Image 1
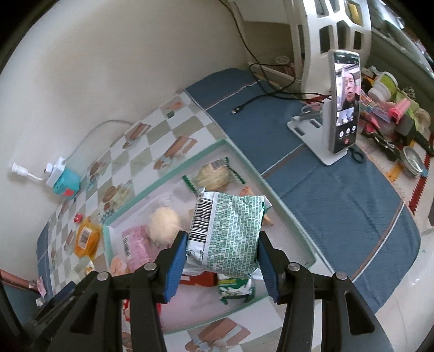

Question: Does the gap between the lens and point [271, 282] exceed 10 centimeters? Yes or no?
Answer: no

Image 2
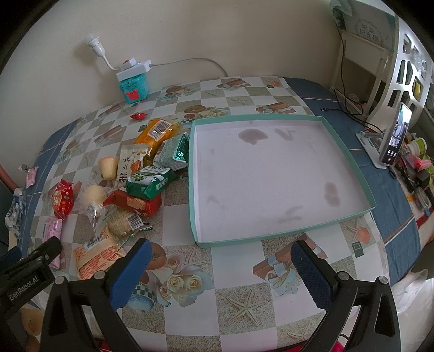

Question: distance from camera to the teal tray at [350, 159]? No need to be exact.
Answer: 24 centimeters

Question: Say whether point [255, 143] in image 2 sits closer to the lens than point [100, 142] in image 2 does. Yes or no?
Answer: yes

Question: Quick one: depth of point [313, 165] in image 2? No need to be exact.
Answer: 26 centimeters

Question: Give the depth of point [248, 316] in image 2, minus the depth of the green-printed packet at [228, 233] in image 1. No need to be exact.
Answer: 4 centimeters

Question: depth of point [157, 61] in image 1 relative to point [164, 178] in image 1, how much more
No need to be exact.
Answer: 6 centimeters

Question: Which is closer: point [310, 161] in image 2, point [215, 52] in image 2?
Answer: point [310, 161] in image 2

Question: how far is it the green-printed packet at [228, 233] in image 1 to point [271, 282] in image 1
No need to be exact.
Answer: 5 centimeters

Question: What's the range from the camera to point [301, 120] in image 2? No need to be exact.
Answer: 31 centimeters

